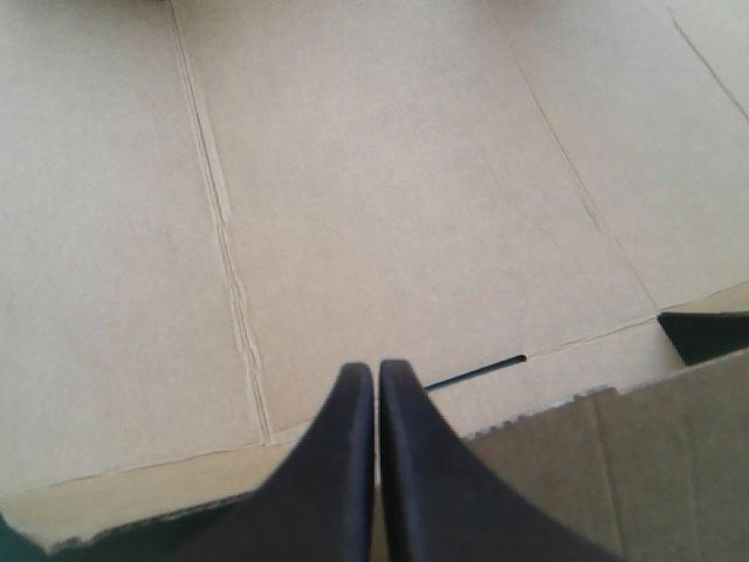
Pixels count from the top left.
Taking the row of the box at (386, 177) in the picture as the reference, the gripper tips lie below it.
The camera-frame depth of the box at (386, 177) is 32.0 cm.
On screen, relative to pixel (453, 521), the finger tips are higher.
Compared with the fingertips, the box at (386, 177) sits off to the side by 1.0 cm right.
